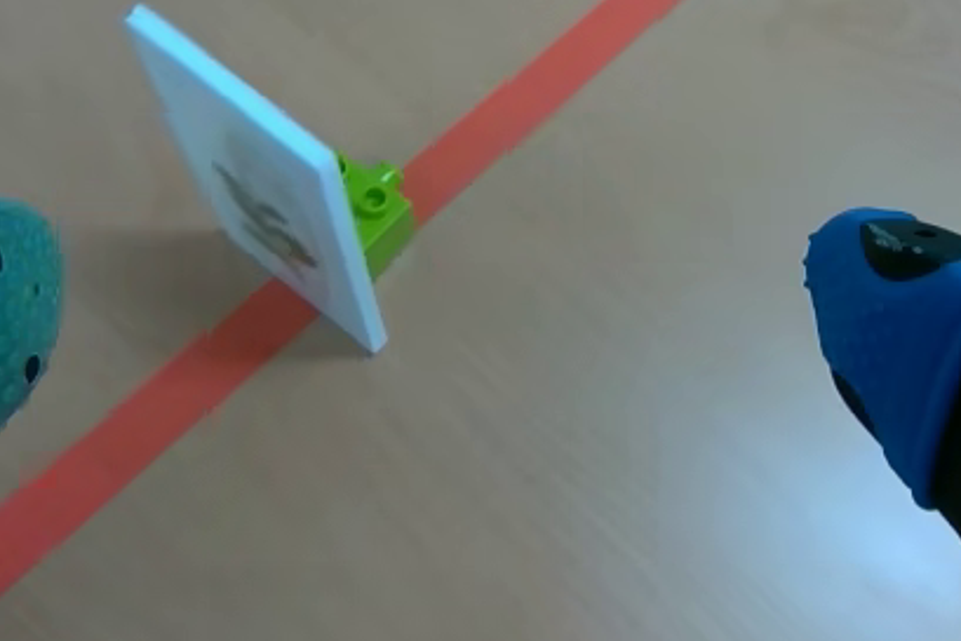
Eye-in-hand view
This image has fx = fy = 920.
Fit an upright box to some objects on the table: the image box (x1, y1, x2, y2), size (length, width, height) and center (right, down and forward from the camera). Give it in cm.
- white square card: [127, 7, 385, 352]; [6.6, 1.5, 9.6]; [-5.3, -2.8, 24.0] cm

